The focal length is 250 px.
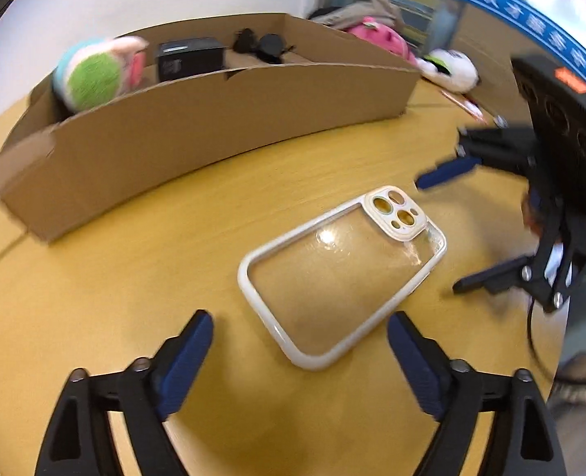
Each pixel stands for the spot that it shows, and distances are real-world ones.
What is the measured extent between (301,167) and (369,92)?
0.126 meters

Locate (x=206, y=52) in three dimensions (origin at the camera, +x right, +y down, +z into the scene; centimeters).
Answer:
(-12.9, -27.1, 27.7)

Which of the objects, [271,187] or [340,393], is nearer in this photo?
[340,393]

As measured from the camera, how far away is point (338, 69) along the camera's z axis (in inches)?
7.15

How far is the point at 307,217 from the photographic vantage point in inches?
7.03

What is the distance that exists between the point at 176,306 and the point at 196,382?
0.148 ft

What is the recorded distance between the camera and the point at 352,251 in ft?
0.549

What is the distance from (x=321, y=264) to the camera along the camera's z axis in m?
0.158

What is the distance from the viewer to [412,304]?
15.2cm

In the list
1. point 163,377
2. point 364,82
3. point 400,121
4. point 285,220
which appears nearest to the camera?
point 163,377

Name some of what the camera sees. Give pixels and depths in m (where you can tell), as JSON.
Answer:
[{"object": "clear phone case", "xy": [340, 276]}, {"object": "plush toy", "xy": [96, 72]}, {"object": "black adapter", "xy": [190, 57], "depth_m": 0.272}, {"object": "cardboard box", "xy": [222, 125], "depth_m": 0.174}, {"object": "wooden table", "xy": [140, 281], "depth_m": 0.135}]

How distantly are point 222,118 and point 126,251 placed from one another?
11.8cm

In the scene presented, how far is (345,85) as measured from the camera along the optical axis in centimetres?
20.4

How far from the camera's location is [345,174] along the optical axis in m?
0.211

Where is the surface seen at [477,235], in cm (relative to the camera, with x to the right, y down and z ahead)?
(18.5, -0.4, 20.1)

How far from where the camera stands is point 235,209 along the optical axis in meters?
0.174

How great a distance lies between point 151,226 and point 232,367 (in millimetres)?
109

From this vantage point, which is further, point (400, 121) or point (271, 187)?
point (400, 121)
